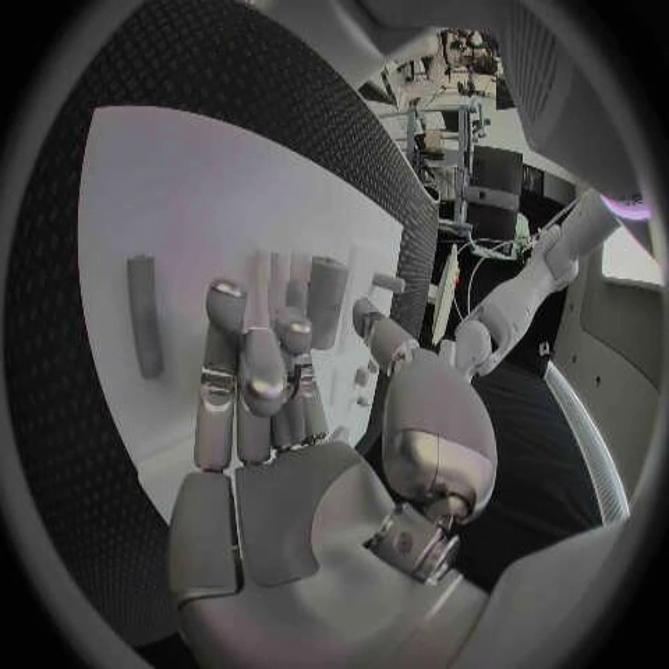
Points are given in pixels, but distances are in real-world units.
Straight-line distance, the point at (418, 300) to the point at (414, 144): 89.7 centimeters.
The point at (365, 434) appears at a camera distance of 44.9 centimeters.
From the camera's viewpoint, the closer of the point at (183, 459) and the point at (414, 144) is the point at (183, 459).
Between the point at (200, 230) and the point at (418, 300), the one closer to the camera is the point at (200, 230).
